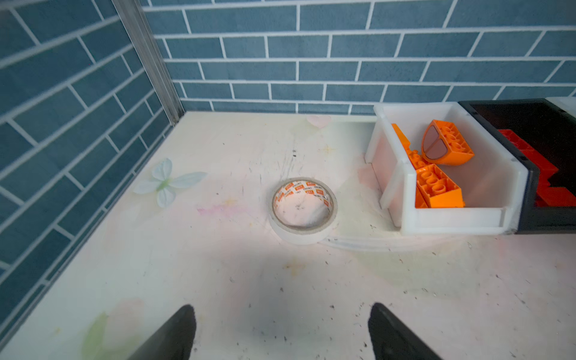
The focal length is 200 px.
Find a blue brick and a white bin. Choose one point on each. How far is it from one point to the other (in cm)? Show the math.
Blue brick: at (285, 46), depth ~ 40.6 cm
White bin: at (490, 178), depth ~ 24.1 cm
Offset across the image ~ 35.5 cm
Depth offset = 40.6 - 24.1 = 16.5 cm
Distance = sqrt(offset across the image**2 + depth offset**2) = sqrt(35.5**2 + 16.5**2) = 39.1 cm
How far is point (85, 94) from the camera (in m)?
0.339
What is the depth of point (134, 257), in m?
0.258
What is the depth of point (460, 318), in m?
0.203
